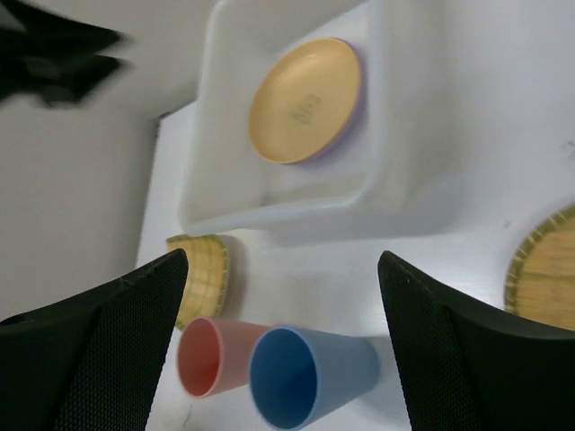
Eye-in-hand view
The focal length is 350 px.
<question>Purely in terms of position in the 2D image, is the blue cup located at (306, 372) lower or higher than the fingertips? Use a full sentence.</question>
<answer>The blue cup located at (306, 372) is lower in the 2D image.</answer>
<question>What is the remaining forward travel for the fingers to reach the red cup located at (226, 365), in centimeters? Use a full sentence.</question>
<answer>Moving straight along its axis, the tool tip reaches the level of the red cup located at (226, 365) after 3.3 centimeters.</answer>
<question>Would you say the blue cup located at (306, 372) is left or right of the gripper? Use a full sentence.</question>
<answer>Relative to the gripper, the blue cup located at (306, 372) is on the right.</answer>
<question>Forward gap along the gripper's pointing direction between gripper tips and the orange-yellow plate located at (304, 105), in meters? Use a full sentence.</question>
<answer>The axial distance from the jaws to the orange-yellow plate located at (304, 105) is 0.387 meters.</answer>
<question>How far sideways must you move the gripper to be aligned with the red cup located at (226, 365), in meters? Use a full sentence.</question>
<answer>Compared with the fingertips, the red cup located at (226, 365) sits off to the side by 0.067 meters left.</answer>
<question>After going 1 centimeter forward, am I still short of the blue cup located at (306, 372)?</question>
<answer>Yes.</answer>
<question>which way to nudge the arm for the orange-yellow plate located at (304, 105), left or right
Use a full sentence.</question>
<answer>To grasp the orange-yellow plate located at (304, 105), the jaws have to slide right.</answer>
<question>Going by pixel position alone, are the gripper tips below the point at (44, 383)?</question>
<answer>No.</answer>
